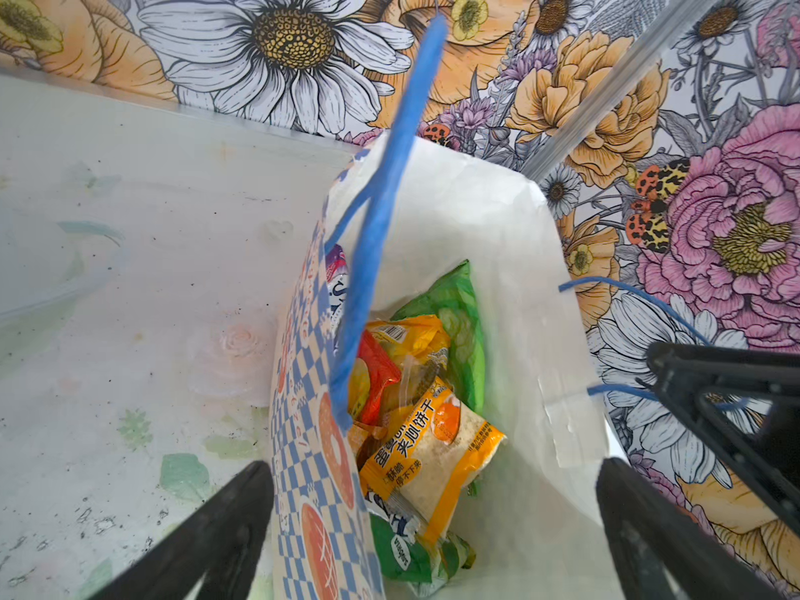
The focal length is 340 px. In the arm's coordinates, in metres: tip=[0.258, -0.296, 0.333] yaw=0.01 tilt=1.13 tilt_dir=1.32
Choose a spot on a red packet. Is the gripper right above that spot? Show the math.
Red packet: pixel (386, 380)
Going straight down, the gripper lands at: (272, 522)
Offset right in the picture ~ 0.055 m
Offset up in the picture ~ 0.099 m
Picture right, in the arm's axes = (cos(yaw), sin(yaw)) = (cos(0.01), sin(0.01)) = (1.000, 0.010)
Picture up, in the arm's axes = (-sin(yaw), cos(yaw)) = (-0.010, 1.000)
Move = offset right * picture right + offset up * picture up = 0.055 * (1.000, 0.010) + 0.099 * (-0.010, 1.000) = (0.054, 0.100) m
Goal = tip + move = (0.258, -0.296) + (0.054, 0.100) = (0.312, -0.196) m
Length of the move = sqrt(0.054**2 + 0.100**2) = 0.114 m
Lined up (within 0.02 m)? 0.114 >= 0.02, so no
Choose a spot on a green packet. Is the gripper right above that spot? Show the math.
Green packet: pixel (454, 312)
Going straight down, the gripper lands at: (272, 522)
Offset right in the picture ~ 0.121 m
Offset up in the picture ~ 0.177 m
Picture right, in the arm's axes = (cos(yaw), sin(yaw)) = (cos(0.01), sin(0.01)) = (1.000, 0.010)
Picture up, in the arm's axes = (-sin(yaw), cos(yaw)) = (-0.010, 1.000)
Move = offset right * picture right + offset up * picture up = 0.121 * (1.000, 0.010) + 0.177 * (-0.010, 1.000) = (0.119, 0.178) m
Goal = tip + move = (0.258, -0.296) + (0.119, 0.178) = (0.377, -0.118) m
Length of the move = sqrt(0.119**2 + 0.178**2) = 0.214 m
Lined up (within 0.02 m)? 0.214 >= 0.02, so no
